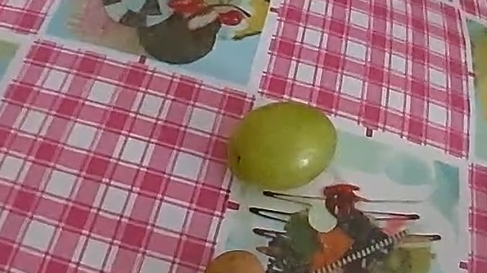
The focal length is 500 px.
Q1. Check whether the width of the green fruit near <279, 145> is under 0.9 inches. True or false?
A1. False

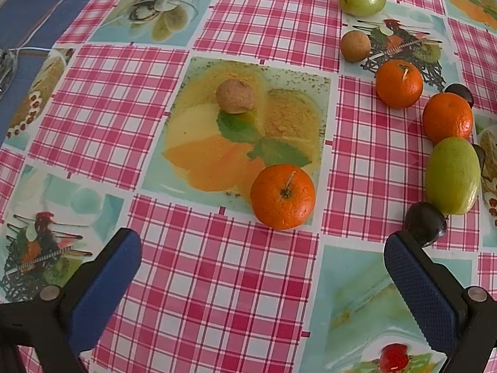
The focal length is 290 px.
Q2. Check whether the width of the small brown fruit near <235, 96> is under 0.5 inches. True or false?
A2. False

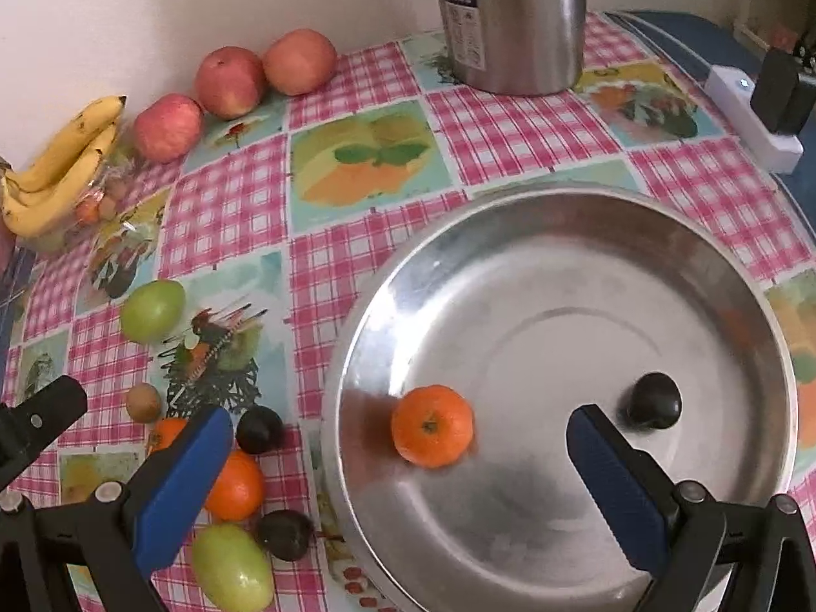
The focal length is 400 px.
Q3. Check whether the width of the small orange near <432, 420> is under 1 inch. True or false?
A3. False

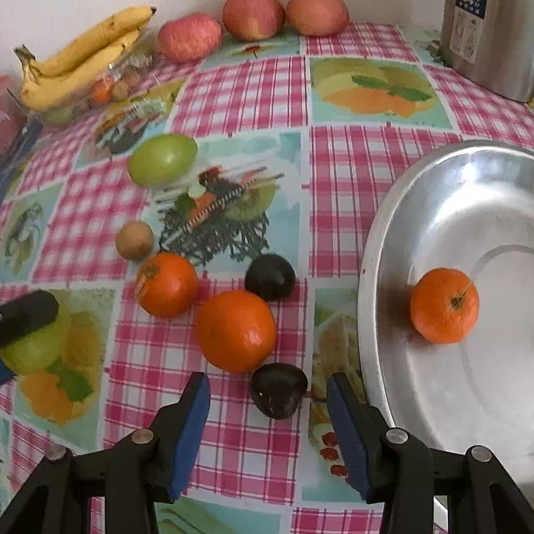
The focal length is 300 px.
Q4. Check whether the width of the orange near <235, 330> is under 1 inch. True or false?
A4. False

